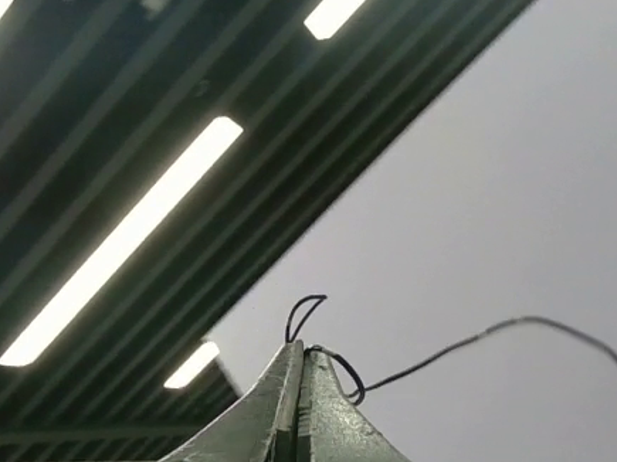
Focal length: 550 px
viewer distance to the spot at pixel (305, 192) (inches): 150
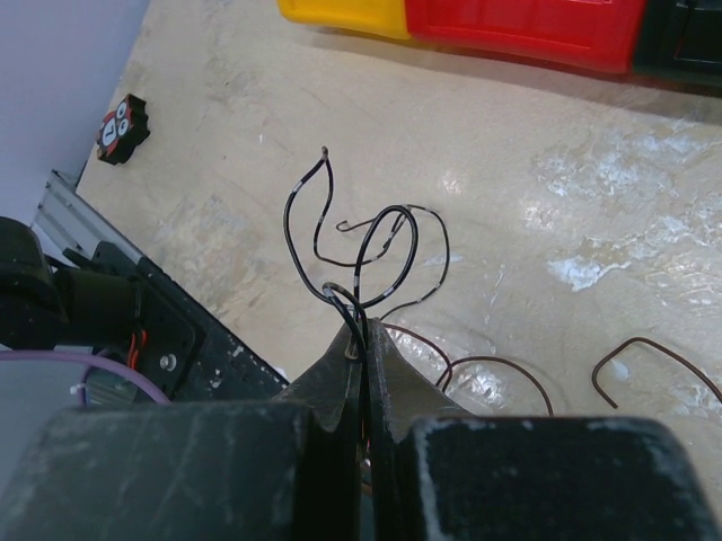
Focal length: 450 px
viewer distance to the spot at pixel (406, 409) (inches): 3
